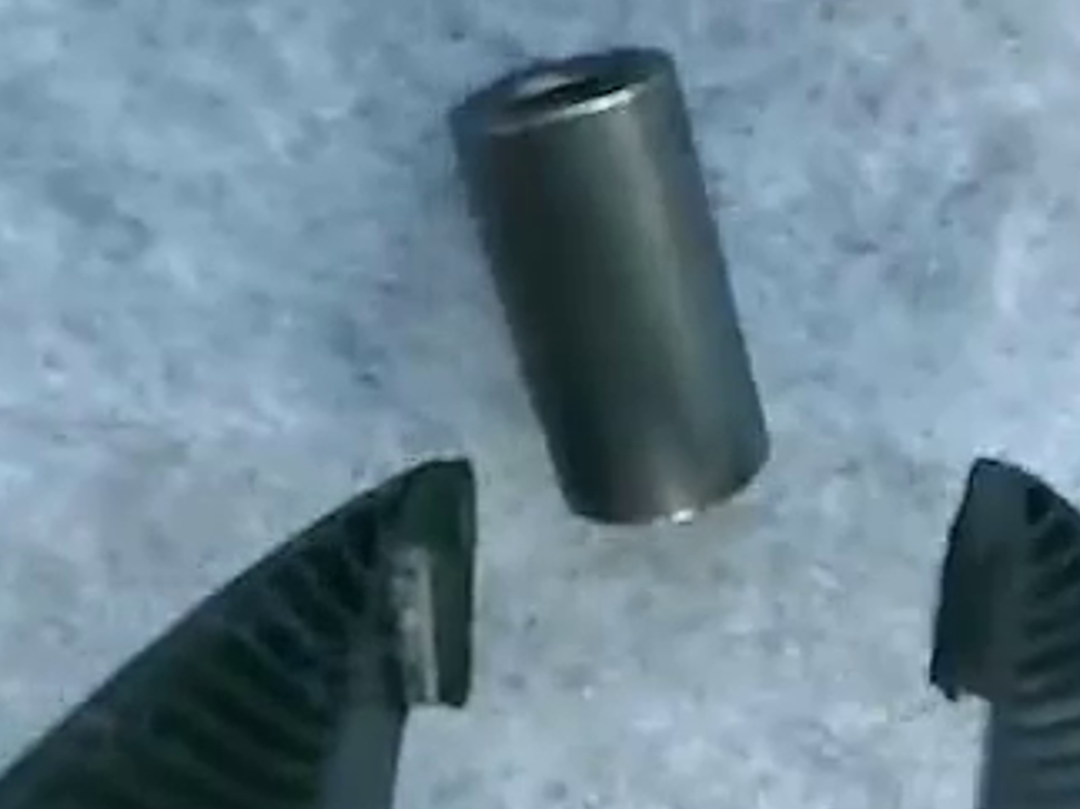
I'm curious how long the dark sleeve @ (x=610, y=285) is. I make the dark sleeve @ (x=610, y=285) about 3.8 centimetres.
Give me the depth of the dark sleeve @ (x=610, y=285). It's 11.7 centimetres away.
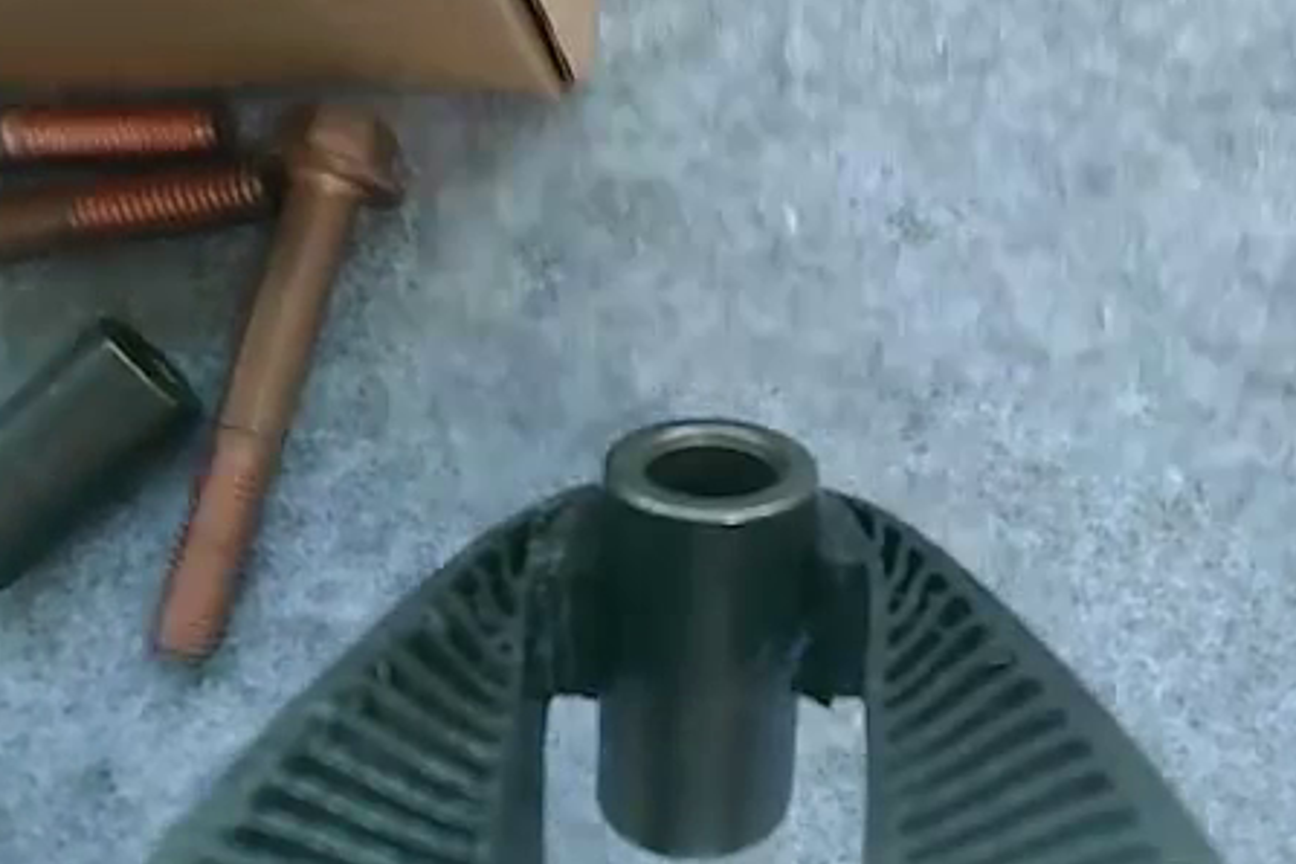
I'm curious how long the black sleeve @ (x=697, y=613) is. I make the black sleeve @ (x=697, y=613) about 3.8 centimetres.
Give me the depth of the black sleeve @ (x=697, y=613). It's 11.0 centimetres away.
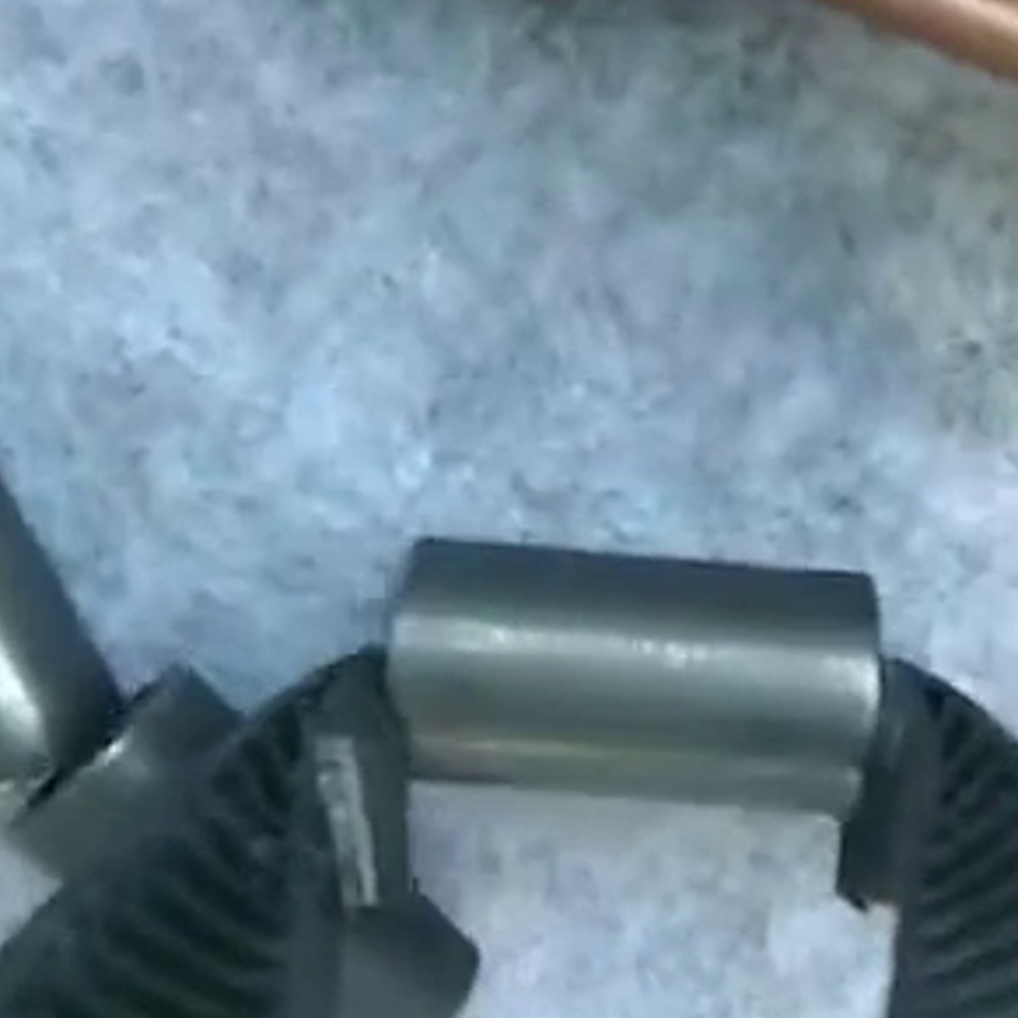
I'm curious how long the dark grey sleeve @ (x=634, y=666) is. I make the dark grey sleeve @ (x=634, y=666) about 3.3 centimetres.
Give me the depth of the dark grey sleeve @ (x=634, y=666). It's 10.4 centimetres away.
